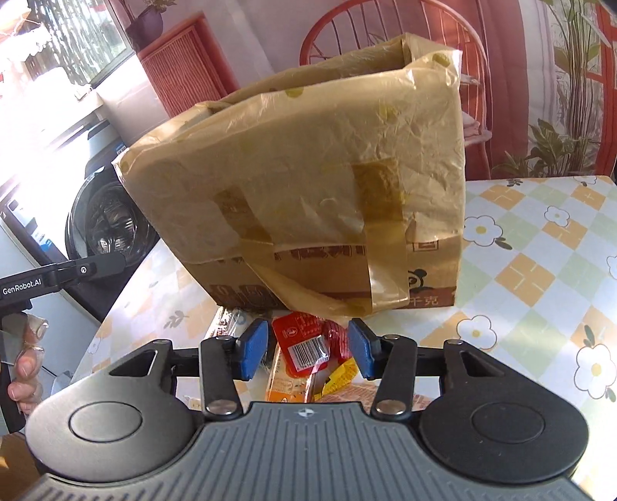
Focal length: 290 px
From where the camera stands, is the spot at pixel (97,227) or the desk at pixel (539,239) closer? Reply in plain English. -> The desk at pixel (539,239) is the nearer one.
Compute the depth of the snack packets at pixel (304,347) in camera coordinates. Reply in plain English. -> Around 0.249 metres.
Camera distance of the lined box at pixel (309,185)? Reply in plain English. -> Maybe 0.190 metres.
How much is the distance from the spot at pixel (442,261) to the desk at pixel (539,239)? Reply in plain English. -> They're about 0.179 metres apart.
